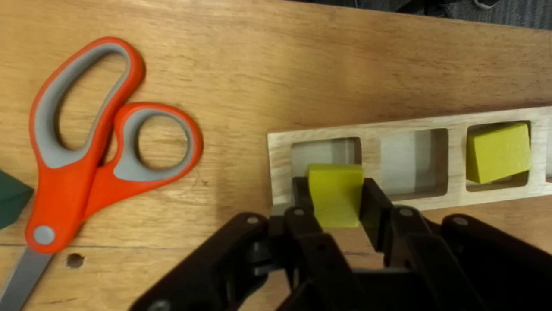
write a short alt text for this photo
robot gripper and scissors on a wooden table
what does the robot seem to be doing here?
moving a block into or out of a tray slot
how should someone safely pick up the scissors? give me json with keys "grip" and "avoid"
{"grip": "hold them by the handles with the blades closed", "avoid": "touching the blade edges"}
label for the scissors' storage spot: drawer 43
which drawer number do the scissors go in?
drawer 43
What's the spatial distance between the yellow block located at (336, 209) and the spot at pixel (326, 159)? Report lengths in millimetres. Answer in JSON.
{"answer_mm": 31}
